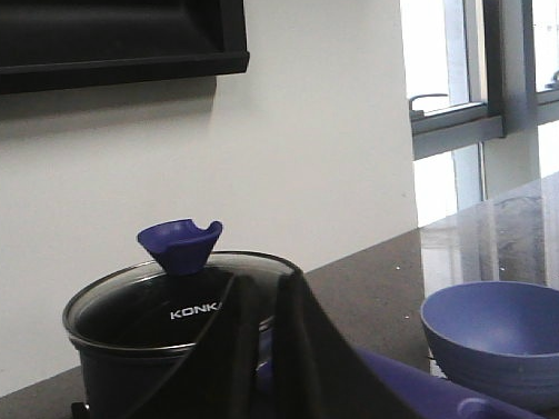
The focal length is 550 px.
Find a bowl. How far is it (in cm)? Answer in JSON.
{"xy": [512, 341], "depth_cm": 52.2}
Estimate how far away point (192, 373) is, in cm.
7.5
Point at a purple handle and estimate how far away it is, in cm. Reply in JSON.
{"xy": [457, 411], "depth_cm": 21.2}
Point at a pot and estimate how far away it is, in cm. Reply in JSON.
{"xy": [152, 355], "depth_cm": 31.7}
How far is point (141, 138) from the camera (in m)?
0.64
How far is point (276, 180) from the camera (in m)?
0.77
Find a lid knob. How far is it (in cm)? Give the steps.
Pixel: (180, 245)
Endpoints: (143, 247), (212, 247)
Span in the image = 212 − 143 = 69 px
True span ≈ 4.8 cm
Depth = focal length × true span / span in the image = 550 × 4.8 / 69 = 38.3 cm
